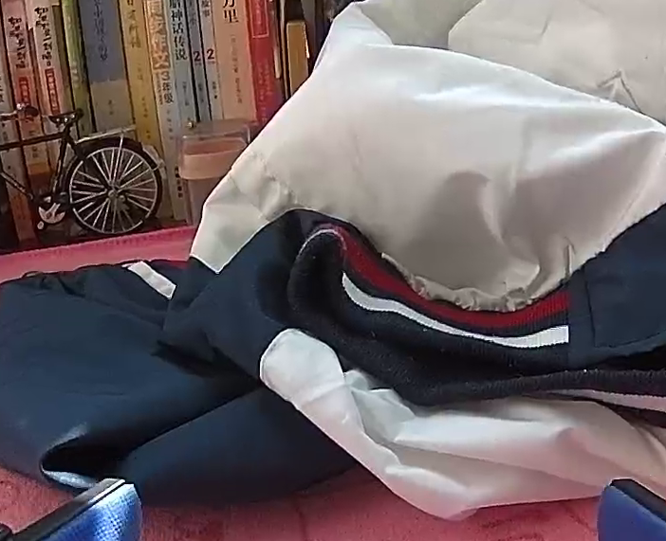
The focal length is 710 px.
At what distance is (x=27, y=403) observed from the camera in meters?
0.193

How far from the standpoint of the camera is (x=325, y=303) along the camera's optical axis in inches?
8.75

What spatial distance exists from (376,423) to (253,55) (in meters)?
0.291

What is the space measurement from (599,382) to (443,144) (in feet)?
0.328

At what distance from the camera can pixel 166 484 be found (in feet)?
0.588

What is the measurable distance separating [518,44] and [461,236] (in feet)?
0.406

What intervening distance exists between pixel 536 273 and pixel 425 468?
0.290 feet

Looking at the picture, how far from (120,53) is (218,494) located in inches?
14.11

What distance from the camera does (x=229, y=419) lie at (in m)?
0.196

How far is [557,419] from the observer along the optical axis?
0.607 ft

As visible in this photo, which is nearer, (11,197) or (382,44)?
(382,44)

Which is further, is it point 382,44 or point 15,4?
point 15,4

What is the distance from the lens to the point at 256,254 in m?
0.238

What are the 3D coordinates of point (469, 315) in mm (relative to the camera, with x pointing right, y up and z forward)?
(47, -15, 241)

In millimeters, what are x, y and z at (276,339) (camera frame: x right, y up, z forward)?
(-17, -20, 206)

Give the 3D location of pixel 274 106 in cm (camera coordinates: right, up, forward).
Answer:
(-3.7, 10.2, 43.0)

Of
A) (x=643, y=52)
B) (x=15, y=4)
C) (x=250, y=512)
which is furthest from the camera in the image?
(x=15, y=4)

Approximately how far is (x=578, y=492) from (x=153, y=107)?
380 mm

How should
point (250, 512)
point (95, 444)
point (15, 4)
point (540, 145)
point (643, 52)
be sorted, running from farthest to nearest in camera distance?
point (15, 4)
point (643, 52)
point (540, 145)
point (250, 512)
point (95, 444)

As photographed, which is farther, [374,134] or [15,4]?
[15,4]

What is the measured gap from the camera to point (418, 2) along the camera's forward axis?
37.1cm

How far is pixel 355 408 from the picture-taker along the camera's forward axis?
19.0 cm

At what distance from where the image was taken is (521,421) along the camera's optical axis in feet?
0.618
